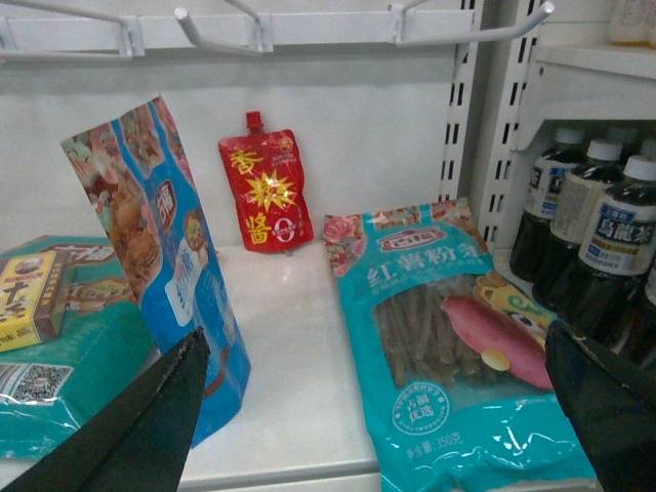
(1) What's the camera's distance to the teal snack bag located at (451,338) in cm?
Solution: 33.8 centimeters
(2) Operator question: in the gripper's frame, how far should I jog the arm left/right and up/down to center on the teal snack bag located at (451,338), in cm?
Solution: 8.7 centimeters right, 15.8 centimeters down
